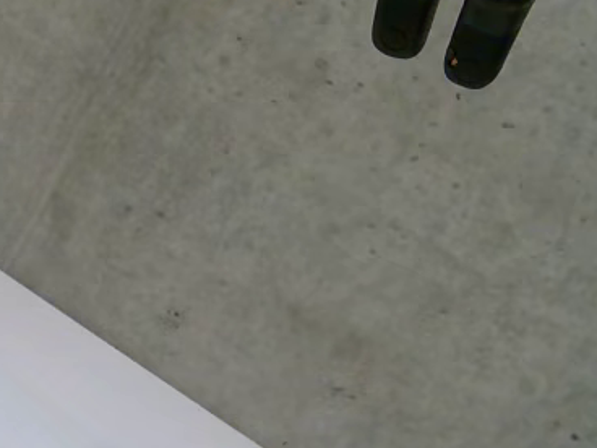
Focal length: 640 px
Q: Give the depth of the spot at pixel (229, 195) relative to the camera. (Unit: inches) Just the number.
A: 28.1
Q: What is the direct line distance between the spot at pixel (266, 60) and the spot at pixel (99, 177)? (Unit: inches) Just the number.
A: 9.1
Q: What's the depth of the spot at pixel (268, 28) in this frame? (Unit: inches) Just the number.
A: 27.1
